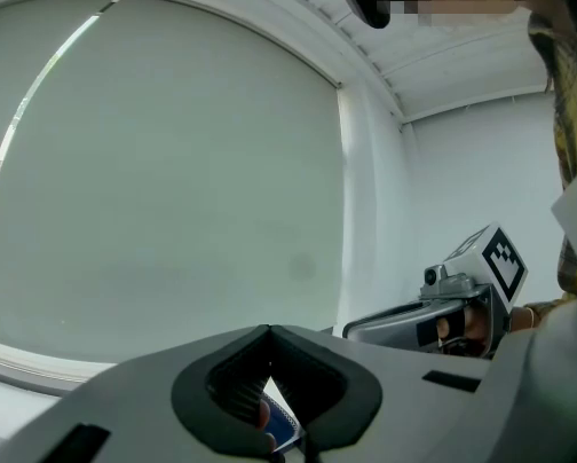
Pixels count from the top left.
> Which one is closer up, the surface at (300,314) or the surface at (316,156)?
(A) the surface at (316,156)
(B) the surface at (300,314)
B
> what is distance of the pale blind located at (163,179) to the camera
(A) 188.0 centimeters
(B) 93.9 centimeters
(C) 46.9 centimeters
C
> Need to know the nearer one: the surface at (117,195) or the surface at (231,96).
(A) the surface at (231,96)
(B) the surface at (117,195)
B
> Would you say the surface at (200,216) sits under 30 centimeters away from the camera?
(A) No
(B) Yes
A
> Given the surface at (168,114) and the surface at (302,152), return the one farther from the camera.
(A) the surface at (302,152)
(B) the surface at (168,114)
A
> Say how far the surface at (316,156) is from the pale blind located at (163,179).
(A) 165.6 centimeters
(B) 79.4 centimeters
B
